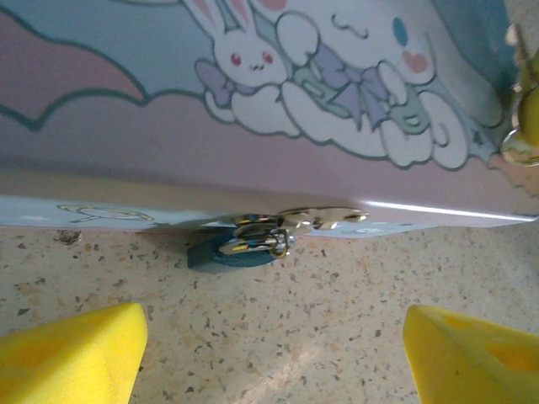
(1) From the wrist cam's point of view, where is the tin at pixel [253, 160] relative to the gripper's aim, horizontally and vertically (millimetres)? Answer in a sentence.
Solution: Go 4 mm to the left and 55 mm up.
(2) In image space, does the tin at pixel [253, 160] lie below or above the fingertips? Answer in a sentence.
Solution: The tin at pixel [253, 160] appears above the fingertips in the picture.
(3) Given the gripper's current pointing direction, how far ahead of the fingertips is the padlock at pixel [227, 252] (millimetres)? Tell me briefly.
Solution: 8 mm in the pointing direction.
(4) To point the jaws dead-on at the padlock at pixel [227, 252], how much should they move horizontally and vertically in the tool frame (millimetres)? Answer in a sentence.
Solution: Shift it 13 mm to the left and 18 mm up.
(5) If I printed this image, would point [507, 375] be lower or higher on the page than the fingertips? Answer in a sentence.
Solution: In the image, point [507, 375] appears lower than the fingertips.
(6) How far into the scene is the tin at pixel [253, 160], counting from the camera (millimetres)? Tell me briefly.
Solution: Estimated at 53 mm.
